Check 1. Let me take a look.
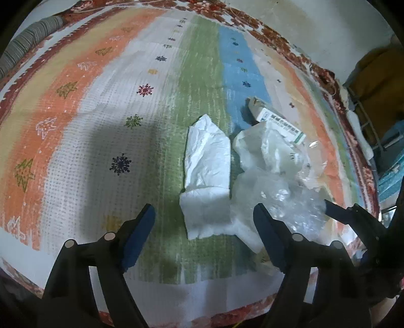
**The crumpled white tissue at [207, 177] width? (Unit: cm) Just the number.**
4.7

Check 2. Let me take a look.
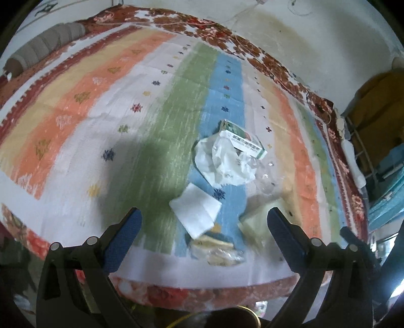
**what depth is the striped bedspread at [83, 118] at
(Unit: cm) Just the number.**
21.0

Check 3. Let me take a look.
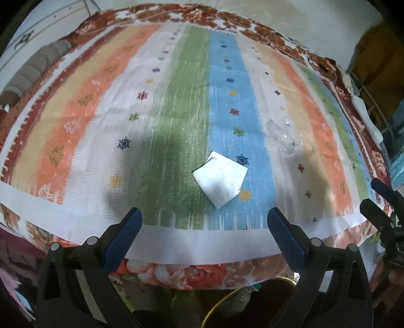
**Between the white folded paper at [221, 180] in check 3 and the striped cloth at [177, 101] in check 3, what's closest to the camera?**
white folded paper

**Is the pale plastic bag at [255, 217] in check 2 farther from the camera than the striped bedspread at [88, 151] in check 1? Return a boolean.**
true

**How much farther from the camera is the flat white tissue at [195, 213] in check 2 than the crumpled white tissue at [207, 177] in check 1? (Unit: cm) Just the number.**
6.6

